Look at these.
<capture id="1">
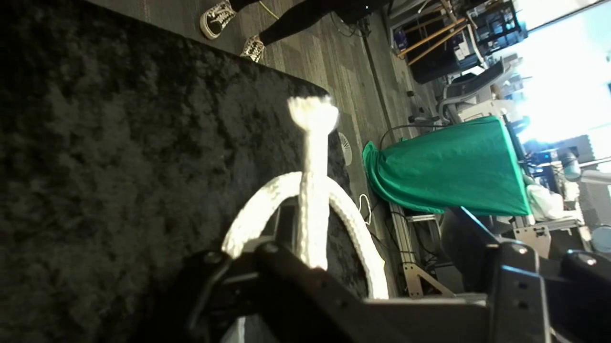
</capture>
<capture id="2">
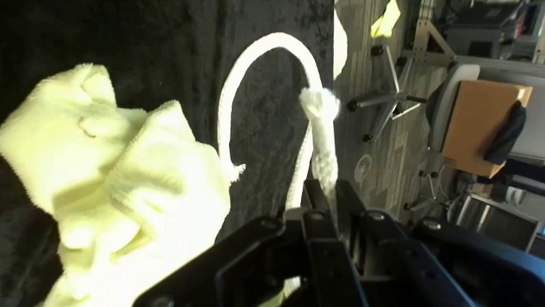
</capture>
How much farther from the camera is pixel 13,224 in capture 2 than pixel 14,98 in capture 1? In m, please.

0.13 meters

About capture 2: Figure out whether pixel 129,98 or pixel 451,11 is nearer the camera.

Pixel 129,98

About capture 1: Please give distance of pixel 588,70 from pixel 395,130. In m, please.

2.20 meters

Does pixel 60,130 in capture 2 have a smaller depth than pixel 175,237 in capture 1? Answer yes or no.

No

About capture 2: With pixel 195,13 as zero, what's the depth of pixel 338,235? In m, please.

-0.17 meters

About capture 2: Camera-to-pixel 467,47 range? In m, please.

2.24 meters

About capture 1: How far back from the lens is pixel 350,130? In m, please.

2.13 meters

